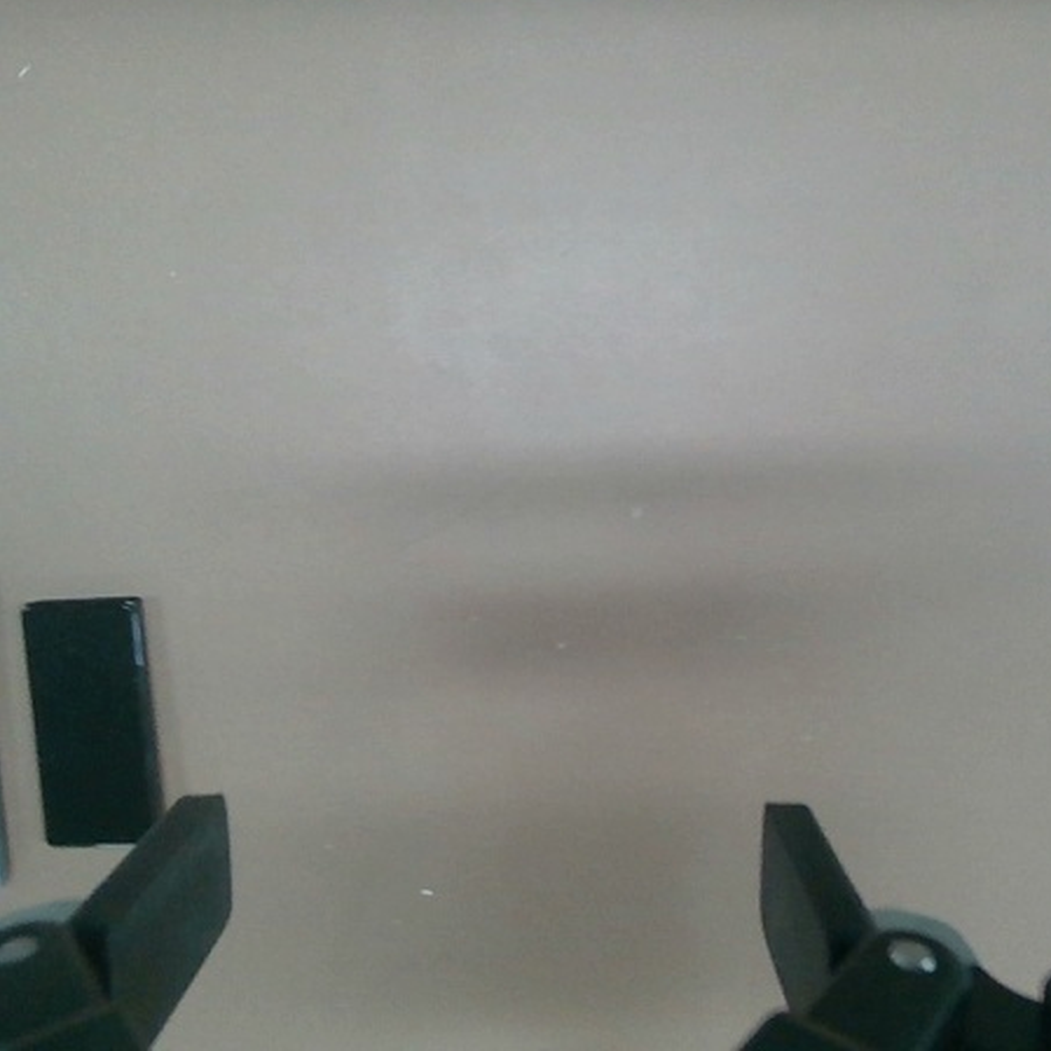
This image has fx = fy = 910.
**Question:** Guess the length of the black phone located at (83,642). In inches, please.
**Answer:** about 6.2 inches

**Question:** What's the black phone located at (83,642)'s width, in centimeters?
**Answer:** about 7.4 centimeters

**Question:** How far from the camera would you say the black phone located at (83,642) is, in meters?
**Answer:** about 0.552 meters

